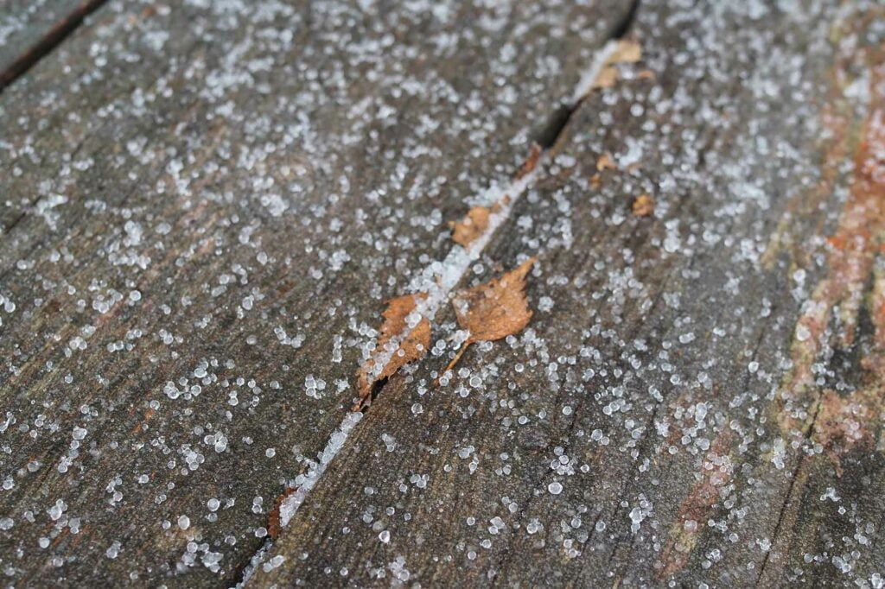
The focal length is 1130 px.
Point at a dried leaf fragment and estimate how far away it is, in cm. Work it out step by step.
Location: (404, 350)
Opposite edges: (357, 410), (424, 293)
Size in pixels = √((424 − 357)² + (410 − 293)²) = 135 px
Actual size ≈ 3.7 cm
Distance from the camera = focal length × actual size ÷ size in pixels = 1130 × 3.7 ÷ 135 = 31.0 cm
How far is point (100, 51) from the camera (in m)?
0.362
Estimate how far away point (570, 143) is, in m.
0.350
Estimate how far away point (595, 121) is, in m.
0.357
